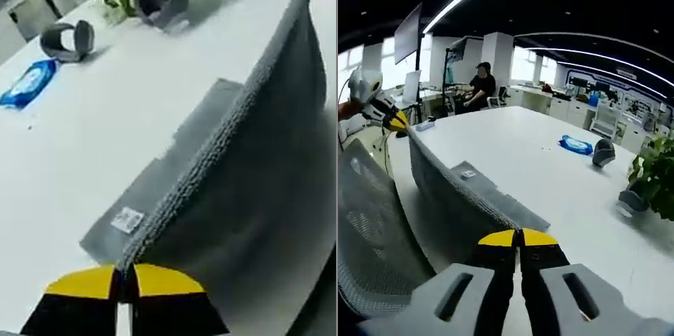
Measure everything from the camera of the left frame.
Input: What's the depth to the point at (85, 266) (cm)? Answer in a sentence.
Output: Measured from the camera, the point at (85, 266) is 33.5 centimeters away.
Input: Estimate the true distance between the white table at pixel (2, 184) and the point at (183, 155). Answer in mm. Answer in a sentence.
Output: The distance separating the white table at pixel (2, 184) and the point at (183, 155) is roughly 348 millimeters.
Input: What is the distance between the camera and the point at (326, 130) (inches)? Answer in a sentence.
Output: In camera coordinates, the point at (326, 130) has a depth of 13.8 inches.
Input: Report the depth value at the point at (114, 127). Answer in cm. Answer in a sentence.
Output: Along the camera's viewing axis, the point at (114, 127) is 48.8 centimeters out.
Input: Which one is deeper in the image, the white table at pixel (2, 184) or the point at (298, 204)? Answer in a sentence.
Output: Ranking the point at (298, 204) and the white table at pixel (2, 184) by depth, the farther comes out as the white table at pixel (2, 184).
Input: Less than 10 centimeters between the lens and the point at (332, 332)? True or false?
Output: false
